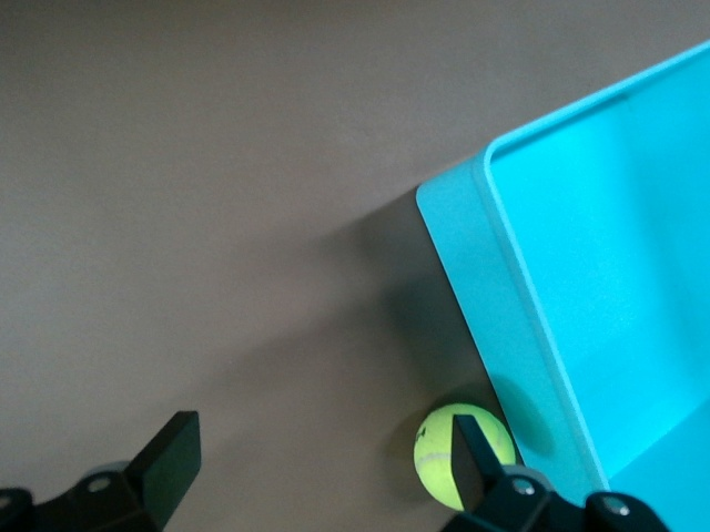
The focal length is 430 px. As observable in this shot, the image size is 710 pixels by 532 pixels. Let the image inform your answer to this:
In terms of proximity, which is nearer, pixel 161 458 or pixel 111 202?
pixel 161 458

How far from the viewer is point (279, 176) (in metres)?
0.280

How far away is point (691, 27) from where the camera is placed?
386mm

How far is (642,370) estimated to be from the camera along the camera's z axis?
1.239 ft

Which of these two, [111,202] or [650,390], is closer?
[111,202]

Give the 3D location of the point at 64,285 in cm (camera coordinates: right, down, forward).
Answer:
(-16.8, 1.0, 24.5)

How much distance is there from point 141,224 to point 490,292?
0.214 meters

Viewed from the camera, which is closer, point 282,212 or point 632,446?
point 282,212

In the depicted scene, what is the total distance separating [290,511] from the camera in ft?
0.938

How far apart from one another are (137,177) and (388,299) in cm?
17.9

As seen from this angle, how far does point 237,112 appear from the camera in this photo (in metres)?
0.271

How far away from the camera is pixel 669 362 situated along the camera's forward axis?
38.6 cm

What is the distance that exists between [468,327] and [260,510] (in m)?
0.191

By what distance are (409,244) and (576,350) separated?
17.5cm

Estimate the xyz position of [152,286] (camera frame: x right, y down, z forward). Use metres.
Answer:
(-0.124, 0.011, 0.259)

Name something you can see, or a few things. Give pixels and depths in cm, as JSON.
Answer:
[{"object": "ball", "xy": [435, 452], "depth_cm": 27.3}]

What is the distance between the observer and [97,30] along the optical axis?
24.7 cm

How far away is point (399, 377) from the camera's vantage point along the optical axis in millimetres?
308
